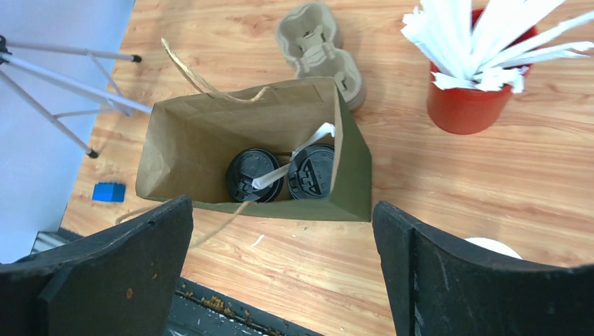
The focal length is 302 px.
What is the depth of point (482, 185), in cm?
43.8
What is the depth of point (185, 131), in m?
0.37
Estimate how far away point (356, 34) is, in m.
0.56
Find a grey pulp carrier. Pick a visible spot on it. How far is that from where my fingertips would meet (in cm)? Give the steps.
Where the fingertips would meet: pixel (282, 202), depth ~ 14.9 cm
Grey pulp carrier: pixel (318, 46), depth ~ 50.4 cm
Ahead = object depth - fingertip depth = 50.4 - 14.9 = 35.5 cm
Right of the fingertips ~ 4.7 cm
Down from the fingertips ~ -22.0 cm
Total distance = sqrt(ahead**2 + right**2 + down**2) = sqrt(35.5**2 + 4.7**2 + (-22.0)**2) = 42.0 cm
